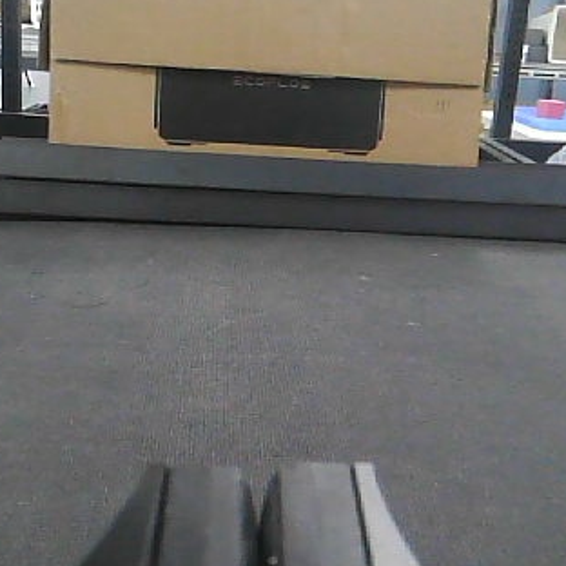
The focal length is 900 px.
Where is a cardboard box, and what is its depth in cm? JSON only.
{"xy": [200, 46], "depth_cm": 91.6}
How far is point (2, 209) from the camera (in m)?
0.930
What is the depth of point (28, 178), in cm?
92.2
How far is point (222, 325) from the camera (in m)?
0.660
